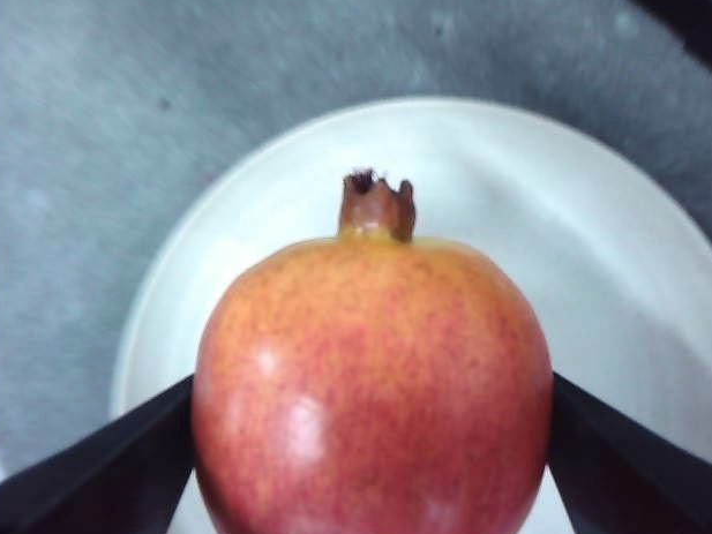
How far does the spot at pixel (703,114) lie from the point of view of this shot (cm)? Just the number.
17.1
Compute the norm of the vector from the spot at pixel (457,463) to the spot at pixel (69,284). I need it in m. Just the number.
0.198
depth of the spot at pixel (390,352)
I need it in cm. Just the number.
8.4
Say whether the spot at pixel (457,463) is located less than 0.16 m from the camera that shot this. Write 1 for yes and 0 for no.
1
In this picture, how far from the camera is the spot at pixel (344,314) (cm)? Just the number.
8.7
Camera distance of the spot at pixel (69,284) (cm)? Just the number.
22.4
